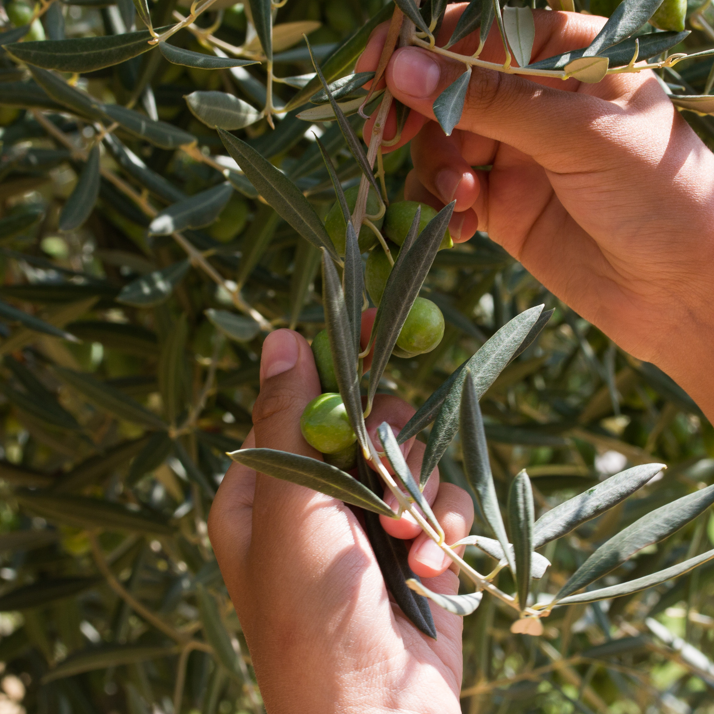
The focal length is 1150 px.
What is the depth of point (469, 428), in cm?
33.7
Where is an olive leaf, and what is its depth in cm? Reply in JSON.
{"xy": [403, 290], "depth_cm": 36.0}
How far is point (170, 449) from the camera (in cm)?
61.2
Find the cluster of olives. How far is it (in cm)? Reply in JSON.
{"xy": [411, 337], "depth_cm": 40.9}
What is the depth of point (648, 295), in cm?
51.0
